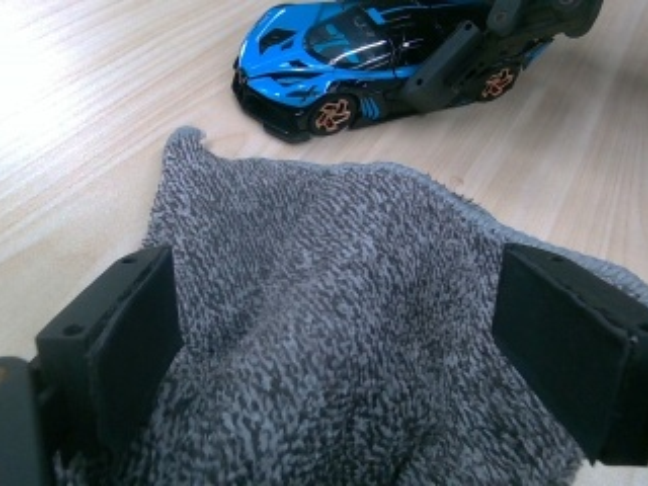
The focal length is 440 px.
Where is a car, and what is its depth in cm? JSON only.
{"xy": [349, 65], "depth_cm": 18.9}
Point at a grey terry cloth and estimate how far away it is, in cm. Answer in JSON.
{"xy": [343, 381], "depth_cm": 9.4}
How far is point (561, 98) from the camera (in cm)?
23.5
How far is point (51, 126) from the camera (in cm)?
18.6
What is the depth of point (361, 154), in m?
0.19
